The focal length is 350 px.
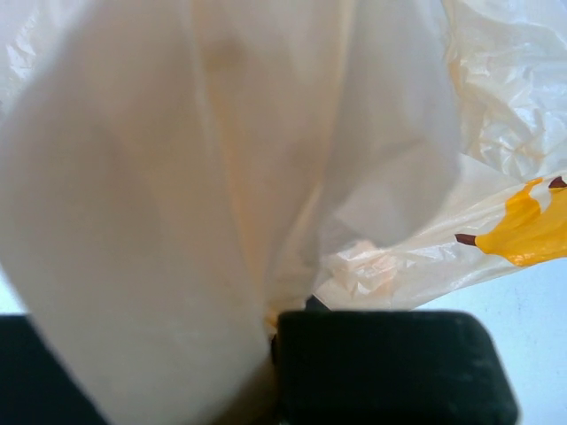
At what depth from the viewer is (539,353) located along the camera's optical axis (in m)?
0.318

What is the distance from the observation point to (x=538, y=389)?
309 millimetres

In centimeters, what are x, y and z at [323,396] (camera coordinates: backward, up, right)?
(-4.2, -2.2, 0.5)

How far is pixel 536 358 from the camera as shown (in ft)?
1.032

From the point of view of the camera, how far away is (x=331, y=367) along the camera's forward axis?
0.045 metres

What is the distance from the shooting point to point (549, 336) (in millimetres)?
326

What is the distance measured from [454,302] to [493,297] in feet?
0.171

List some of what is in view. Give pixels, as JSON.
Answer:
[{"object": "plastic bag", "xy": [178, 196]}]

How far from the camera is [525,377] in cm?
30.5

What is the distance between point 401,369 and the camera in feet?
0.144

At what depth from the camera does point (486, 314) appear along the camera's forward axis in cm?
29.8

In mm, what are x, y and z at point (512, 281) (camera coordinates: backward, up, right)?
(-318, -59, 217)
